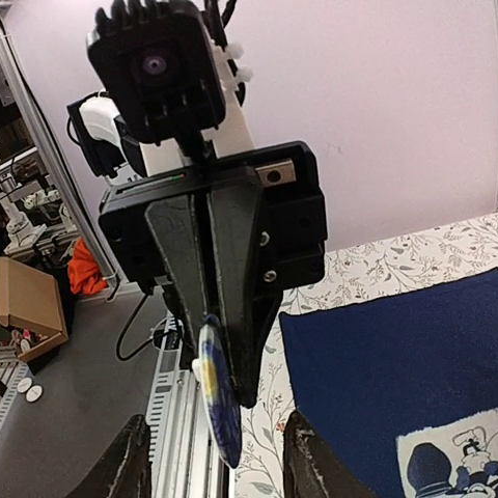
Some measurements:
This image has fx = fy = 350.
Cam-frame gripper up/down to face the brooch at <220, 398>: up
